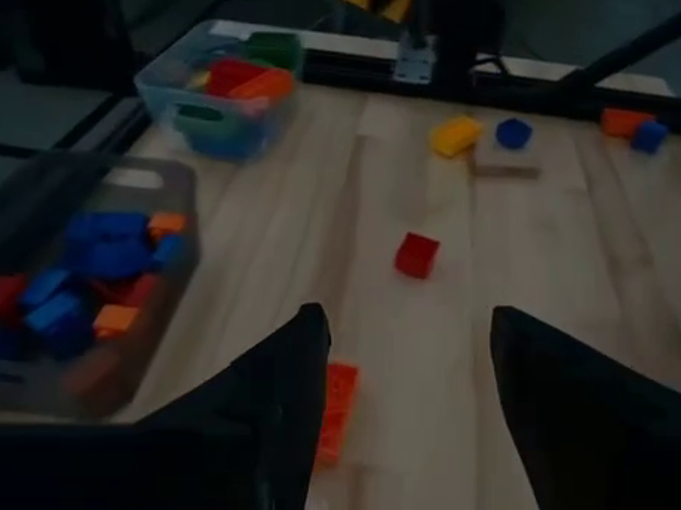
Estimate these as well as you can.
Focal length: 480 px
Euclidean distance to the red block near (x=420, y=248) from fingertips (cm) = 32.2
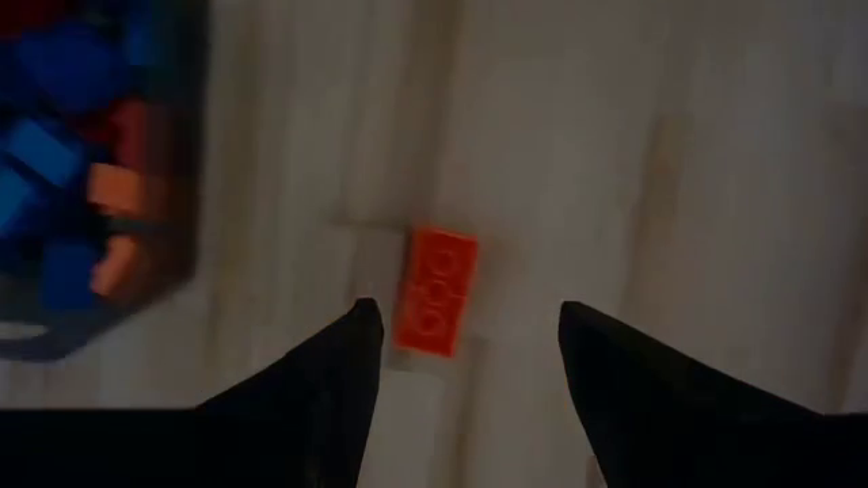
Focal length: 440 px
Euclidean distance to the small blue brick near (x=71, y=255) from fingertips (cm) = 21.2
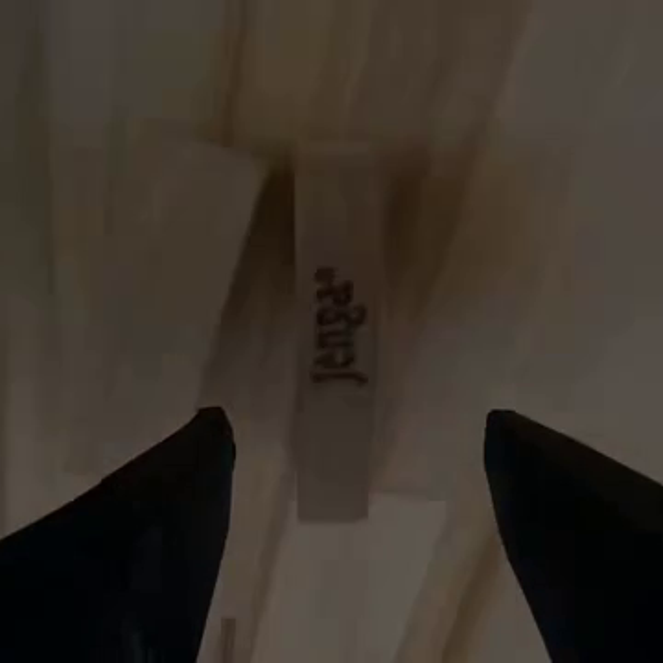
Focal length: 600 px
Euclidean distance to the pale wooden block near (x=339, y=194) from fingertips (cm) = 4.5
